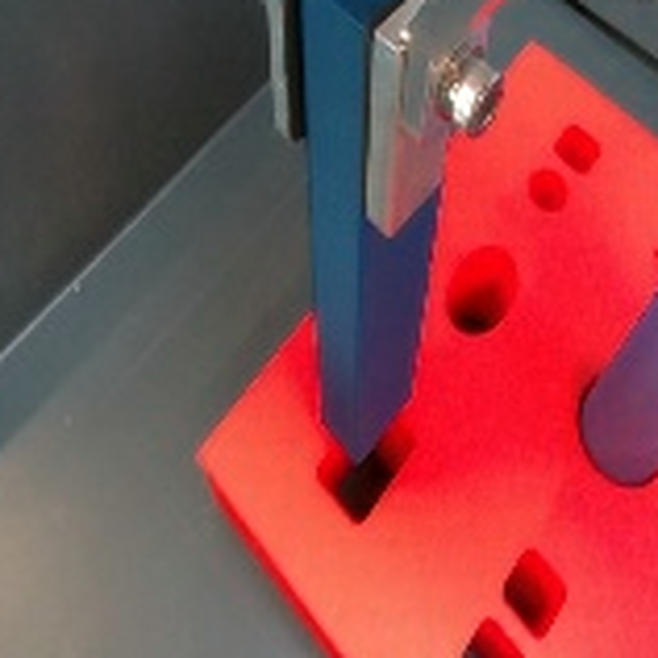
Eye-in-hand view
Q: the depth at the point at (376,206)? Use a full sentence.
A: The distance between the lens and the point at (376,206) is 14.3 centimeters.
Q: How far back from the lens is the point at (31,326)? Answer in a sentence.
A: The distance between the camera and the point at (31,326) comes out to 32.9 centimeters.
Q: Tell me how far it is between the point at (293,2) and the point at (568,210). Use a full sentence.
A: Going straight from the point at (293,2) to the point at (568,210) covers 20.1 centimeters.
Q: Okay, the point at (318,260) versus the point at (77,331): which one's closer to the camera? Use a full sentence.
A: Comparing how far the point at (318,260) and the point at (77,331) are from the camera, the nearer is the point at (318,260).
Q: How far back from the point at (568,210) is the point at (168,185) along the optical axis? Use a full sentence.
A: The depth gap between the point at (568,210) and the farther point at (168,185) is 6.6 centimeters.
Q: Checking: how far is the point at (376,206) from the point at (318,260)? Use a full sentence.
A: In the real scene, the point at (376,206) and the point at (318,260) are separated by 4.1 centimeters, point to point.
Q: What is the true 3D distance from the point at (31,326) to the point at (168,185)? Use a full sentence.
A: From the point at (31,326) to the point at (168,185) it is 9.1 centimeters.
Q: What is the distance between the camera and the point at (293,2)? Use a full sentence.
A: Looking through the camera, the point at (293,2) is about 12.9 centimeters away.
